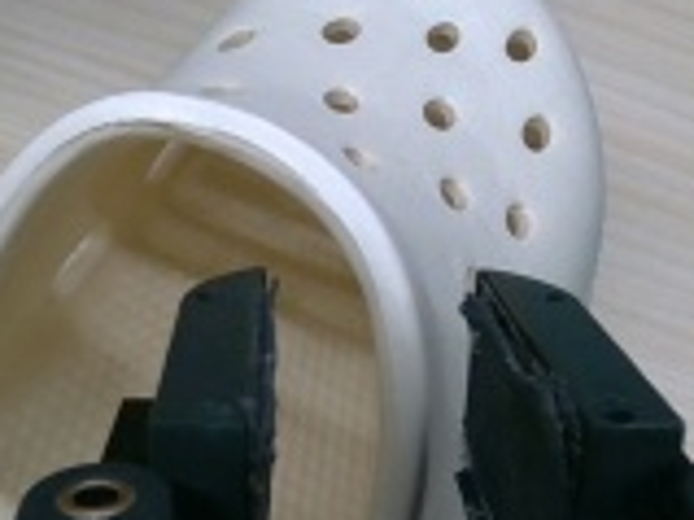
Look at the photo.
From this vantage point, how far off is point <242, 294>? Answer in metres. 0.098 metres.
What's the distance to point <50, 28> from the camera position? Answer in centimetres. 26.0 centimetres.
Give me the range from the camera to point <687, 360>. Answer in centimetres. 24.1 centimetres.
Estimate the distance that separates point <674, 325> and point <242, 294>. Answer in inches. 7.0 inches.
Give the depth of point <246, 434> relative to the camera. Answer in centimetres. 7.5 centimetres.
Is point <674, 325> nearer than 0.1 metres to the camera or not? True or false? False.
